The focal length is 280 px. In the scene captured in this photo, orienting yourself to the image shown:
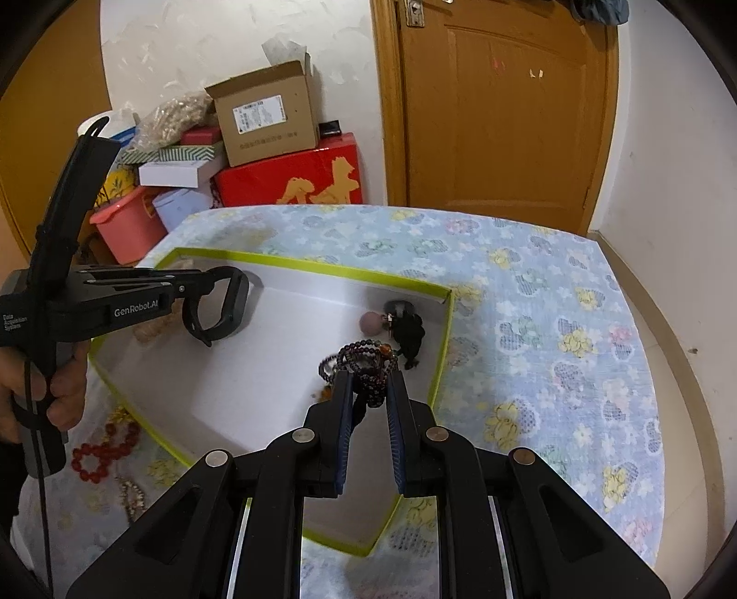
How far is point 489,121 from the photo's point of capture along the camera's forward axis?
67.6 cm

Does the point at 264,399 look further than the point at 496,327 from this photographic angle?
No

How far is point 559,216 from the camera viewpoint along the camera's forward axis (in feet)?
3.05

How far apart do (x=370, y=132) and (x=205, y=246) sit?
0.67m

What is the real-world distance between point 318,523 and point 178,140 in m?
0.81

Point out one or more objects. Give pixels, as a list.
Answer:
- beaded bracelet (364, 364)

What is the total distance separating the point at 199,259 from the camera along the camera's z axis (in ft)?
0.79

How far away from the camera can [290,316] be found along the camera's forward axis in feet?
0.68

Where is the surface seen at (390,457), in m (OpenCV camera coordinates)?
(0.012, 0.077, 0.132)

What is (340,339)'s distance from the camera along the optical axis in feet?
0.62

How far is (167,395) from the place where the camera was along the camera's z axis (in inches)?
6.46

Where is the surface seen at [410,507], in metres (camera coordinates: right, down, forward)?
(0.021, 0.098, 0.114)

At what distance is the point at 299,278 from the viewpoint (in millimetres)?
210

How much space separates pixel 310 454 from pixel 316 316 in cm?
14.1

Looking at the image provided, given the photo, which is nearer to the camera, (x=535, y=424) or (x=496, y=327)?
(x=535, y=424)

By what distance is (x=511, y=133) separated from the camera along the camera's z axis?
0.70 m

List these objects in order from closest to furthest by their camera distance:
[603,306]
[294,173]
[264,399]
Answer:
[264,399] → [603,306] → [294,173]

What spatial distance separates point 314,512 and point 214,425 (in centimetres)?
8.3
